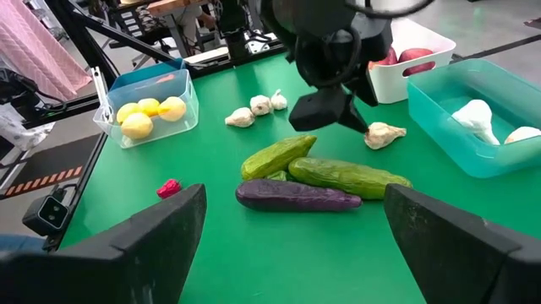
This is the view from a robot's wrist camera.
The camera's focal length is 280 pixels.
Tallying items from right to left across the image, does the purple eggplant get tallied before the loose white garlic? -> no
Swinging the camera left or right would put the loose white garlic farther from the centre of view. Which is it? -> left
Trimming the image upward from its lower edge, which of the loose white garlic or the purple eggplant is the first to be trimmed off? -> the purple eggplant
